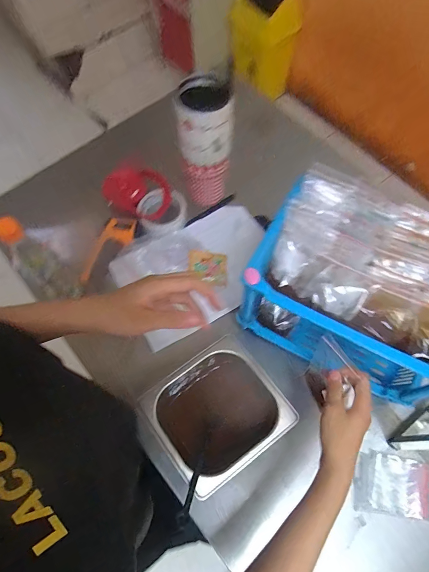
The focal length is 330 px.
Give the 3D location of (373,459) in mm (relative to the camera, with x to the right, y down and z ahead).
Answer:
(255, 280, 501)

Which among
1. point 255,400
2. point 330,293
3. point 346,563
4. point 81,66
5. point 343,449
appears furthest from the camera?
point 81,66

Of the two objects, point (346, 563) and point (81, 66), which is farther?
point (81, 66)

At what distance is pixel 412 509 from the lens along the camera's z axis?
462 mm

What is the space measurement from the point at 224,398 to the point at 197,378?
0.178ft

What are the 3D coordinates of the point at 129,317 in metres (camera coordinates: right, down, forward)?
(-0.084, 0.034, 0.328)

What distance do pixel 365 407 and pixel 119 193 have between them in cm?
59.9

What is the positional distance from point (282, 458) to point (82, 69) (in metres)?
2.253

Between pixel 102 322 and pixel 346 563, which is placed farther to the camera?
pixel 346 563

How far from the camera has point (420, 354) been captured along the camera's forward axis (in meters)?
0.423

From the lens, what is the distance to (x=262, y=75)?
6.451 ft

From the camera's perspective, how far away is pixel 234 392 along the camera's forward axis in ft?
1.670

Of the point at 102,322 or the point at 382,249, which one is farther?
the point at 382,249

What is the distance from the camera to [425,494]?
0.472 m

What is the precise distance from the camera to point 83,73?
2050 mm

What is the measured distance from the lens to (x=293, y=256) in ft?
1.534

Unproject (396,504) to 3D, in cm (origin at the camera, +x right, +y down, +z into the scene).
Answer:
(27.9, 33.5, 46.9)

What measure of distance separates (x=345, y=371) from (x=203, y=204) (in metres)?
0.462

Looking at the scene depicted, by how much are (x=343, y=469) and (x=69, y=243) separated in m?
0.653

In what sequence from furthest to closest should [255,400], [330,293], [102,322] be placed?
[255,400], [330,293], [102,322]

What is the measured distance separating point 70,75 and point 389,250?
2478mm

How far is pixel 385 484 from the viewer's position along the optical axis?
18.92 inches

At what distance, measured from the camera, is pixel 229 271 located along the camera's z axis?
0.648m
